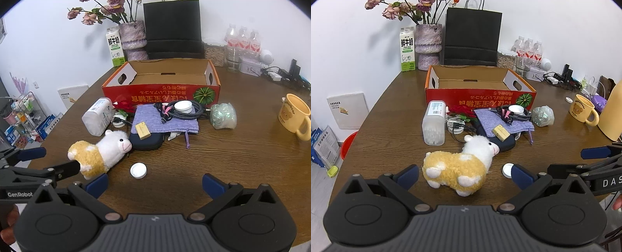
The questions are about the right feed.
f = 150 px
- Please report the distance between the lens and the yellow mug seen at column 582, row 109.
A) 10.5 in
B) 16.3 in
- B)
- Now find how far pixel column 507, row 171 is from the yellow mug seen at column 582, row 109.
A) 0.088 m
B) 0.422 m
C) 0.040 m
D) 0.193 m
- B)
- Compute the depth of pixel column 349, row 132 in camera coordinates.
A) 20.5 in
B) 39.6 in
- B)
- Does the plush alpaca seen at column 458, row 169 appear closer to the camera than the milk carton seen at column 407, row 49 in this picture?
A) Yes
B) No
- A)
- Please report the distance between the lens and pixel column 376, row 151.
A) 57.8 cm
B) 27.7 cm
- B)
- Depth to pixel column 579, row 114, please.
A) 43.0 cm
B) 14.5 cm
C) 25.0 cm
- A)
